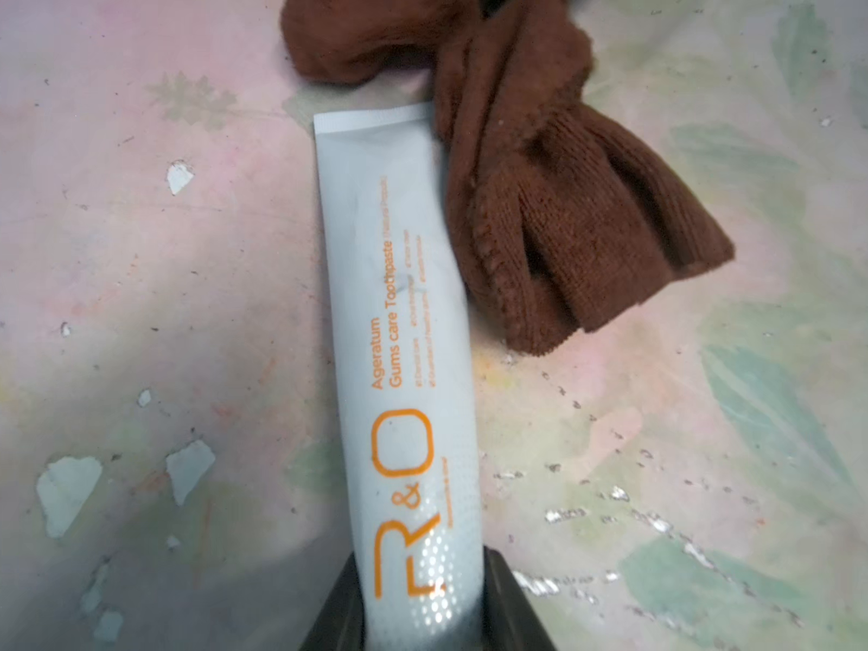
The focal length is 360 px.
the brown cloth at (x=552, y=198) lateral side vs the fingertips: Right
pre-approach fingertip alignment for the white toothpaste tube at (x=400, y=315): Left 1 cm and up 5 cm
the brown cloth at (x=552, y=198) up/down offset (gripper frame): Up 8 cm
fingers to the brown cloth at (x=552, y=198) forward along the approach axis: 4 cm
